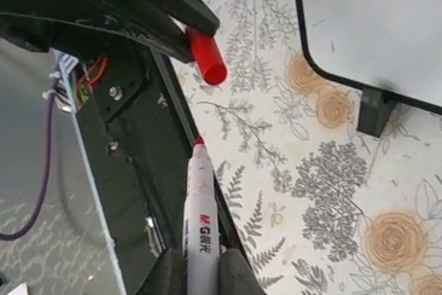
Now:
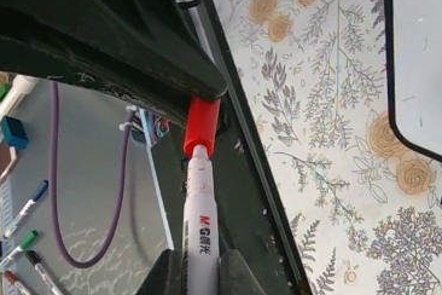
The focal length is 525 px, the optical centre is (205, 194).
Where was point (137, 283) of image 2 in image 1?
[69, 255]
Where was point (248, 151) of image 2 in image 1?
[171, 105]
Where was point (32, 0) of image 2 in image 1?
moved
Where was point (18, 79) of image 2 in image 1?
out of view
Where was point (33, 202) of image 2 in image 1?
out of view
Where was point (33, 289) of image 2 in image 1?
out of view
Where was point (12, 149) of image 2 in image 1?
out of view
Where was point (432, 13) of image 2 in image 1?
out of view
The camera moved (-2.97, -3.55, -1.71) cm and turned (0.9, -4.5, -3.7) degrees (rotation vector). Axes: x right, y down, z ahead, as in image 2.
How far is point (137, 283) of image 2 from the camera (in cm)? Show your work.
Same point in image 1: (69, 255)
Lens distortion: small
Without the rotation = (69, 255) rotated by (-0.9, 4.5, 3.7) degrees = (108, 255)
Disparity in x = 108 - 137 = -29 px
Pixels from centre = 108 - 205 = -97 px
Depth = (focal length * move right - pixels from centre * move ahead) / disparity = (525 * (-2.97) - (-97) * (-1.71)) / (-29) = (-1559.25 - 165.87) / (-29) = -1725.12 / (-29) = 59.5 cm
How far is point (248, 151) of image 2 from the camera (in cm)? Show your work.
Same point in image 1: (171, 105)
Lens distortion: small
Without the rotation = (171, 105) rotated by (-0.9, 4.5, 3.7) degrees = (218, 113)
Disparity in y = 113 - 151 = -38 px
Pixels from centre = 113 - 194 = -81 px
Depth = (focal length * move down - pixels from centre * move ahead) / disparity = (525 * (-3.55) - (-81) * (-1.71)) / (-38) = (-1863.75 - 138.51) / (-38) = -2002.26 / (-38) = 52.7 cm
